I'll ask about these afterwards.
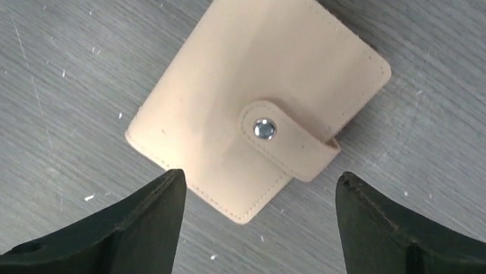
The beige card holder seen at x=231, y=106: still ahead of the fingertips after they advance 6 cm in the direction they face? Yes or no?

No

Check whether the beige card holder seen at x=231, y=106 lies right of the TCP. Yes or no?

No

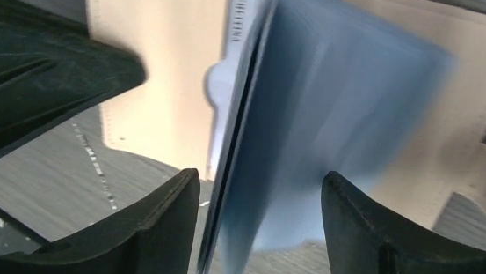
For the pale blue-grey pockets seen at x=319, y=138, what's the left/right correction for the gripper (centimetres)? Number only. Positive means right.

+2.4

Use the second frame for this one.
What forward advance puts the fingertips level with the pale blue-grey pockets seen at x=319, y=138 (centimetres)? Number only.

1.0

